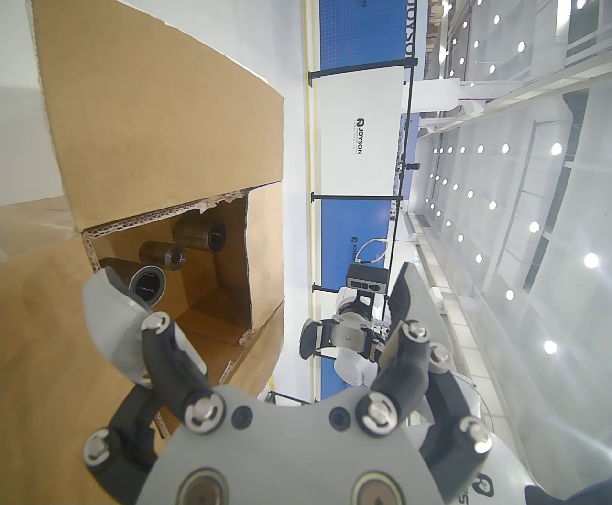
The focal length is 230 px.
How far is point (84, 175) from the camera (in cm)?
10.6
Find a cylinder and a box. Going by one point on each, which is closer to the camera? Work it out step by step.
Cylinder: pixel (169, 257), depth ≈ 30.5 cm
Box: pixel (162, 130), depth ≈ 14.2 cm
Comparison: 14.2 < 30.5
Closer to the camera: box
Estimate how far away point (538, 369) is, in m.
3.560
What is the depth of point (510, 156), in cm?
443.7
